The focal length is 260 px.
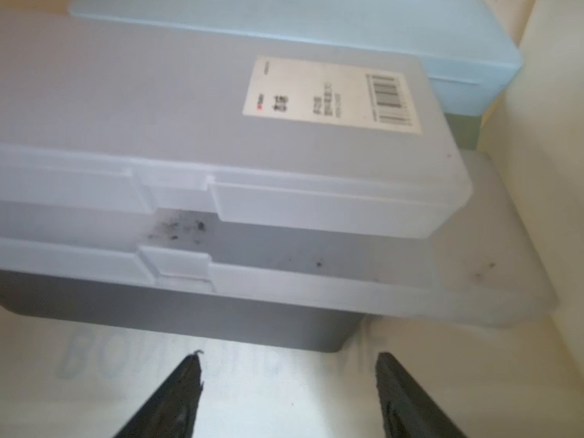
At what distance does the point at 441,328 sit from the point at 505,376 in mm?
44

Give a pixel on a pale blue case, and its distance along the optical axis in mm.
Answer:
(324,24), 120 mm

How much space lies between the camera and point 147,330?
0.18 metres

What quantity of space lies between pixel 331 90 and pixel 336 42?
3.2cm

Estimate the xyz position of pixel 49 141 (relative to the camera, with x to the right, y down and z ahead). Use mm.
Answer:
(-73, -22, 77)

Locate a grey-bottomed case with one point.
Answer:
[171,314]

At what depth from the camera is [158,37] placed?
109mm

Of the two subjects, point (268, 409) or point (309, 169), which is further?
point (268, 409)

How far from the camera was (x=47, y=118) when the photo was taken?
3.23 inches

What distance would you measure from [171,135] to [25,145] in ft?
0.14

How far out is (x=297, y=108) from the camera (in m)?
0.09

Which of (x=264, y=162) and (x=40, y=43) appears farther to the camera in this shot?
(x=40, y=43)

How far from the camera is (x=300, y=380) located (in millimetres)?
170

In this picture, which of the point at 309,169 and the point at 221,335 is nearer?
the point at 309,169

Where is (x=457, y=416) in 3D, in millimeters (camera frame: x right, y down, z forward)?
(102, 114, 162)

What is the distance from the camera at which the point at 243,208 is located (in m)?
0.09

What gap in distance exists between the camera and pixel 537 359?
17.0cm

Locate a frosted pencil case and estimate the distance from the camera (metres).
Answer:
(184, 121), 0.083 metres

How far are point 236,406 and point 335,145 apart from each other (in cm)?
16.6

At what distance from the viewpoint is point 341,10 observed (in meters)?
0.13
